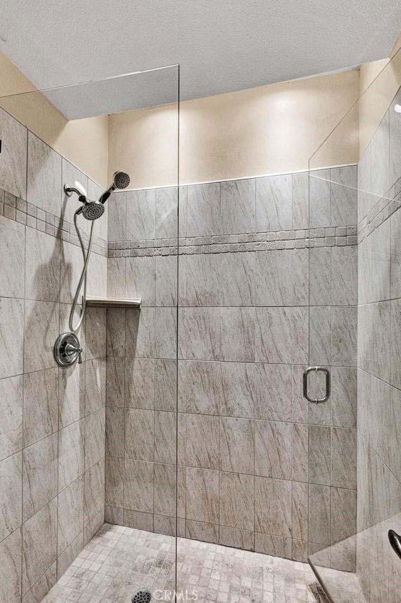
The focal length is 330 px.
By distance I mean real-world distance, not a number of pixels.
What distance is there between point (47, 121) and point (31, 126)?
59 millimetres

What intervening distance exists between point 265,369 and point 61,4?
1.88m

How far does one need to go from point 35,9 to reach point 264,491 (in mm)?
2483

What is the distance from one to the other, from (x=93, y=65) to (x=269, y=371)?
5.90 ft

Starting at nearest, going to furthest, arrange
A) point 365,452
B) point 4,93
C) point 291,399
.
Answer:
point 365,452 → point 4,93 → point 291,399

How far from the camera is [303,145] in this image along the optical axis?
1.92 metres

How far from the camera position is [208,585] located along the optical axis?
1.63 metres

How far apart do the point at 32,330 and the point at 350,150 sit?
139 centimetres

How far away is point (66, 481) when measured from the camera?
1219 millimetres

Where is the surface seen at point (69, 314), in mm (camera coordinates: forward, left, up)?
(1226, 481, -46)

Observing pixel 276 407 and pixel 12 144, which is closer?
pixel 12 144

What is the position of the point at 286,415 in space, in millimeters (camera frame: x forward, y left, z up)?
(1883, -484, -645)

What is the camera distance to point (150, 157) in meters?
1.16

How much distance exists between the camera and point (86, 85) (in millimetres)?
1190

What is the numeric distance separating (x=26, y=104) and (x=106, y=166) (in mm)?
418

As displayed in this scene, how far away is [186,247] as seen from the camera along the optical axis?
2.06 m

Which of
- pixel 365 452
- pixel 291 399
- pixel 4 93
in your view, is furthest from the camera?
pixel 291 399

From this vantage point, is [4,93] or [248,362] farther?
[248,362]

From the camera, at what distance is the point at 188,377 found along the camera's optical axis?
2.03 metres

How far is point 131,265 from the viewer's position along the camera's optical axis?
3.81 feet

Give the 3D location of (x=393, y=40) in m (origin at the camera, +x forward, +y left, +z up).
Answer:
(1.39, -0.81, 1.09)

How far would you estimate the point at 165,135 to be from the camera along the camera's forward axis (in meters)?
1.16

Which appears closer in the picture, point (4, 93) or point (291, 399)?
point (4, 93)
